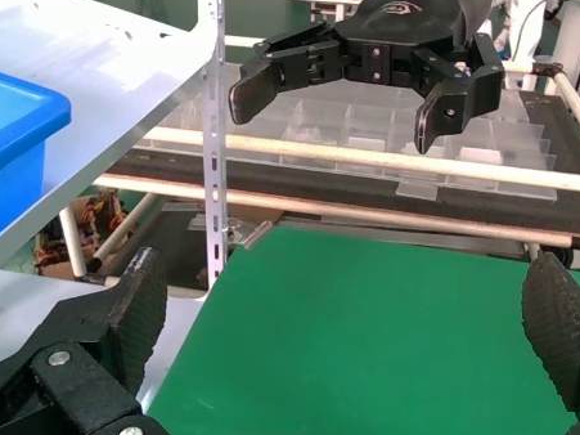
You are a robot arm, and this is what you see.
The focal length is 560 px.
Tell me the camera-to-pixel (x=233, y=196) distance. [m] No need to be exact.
Around 1.05m.

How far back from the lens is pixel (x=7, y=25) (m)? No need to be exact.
Around 0.62m.

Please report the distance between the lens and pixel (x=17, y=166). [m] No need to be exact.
Around 0.33m.

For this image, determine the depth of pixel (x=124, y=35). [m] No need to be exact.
Around 0.63m.

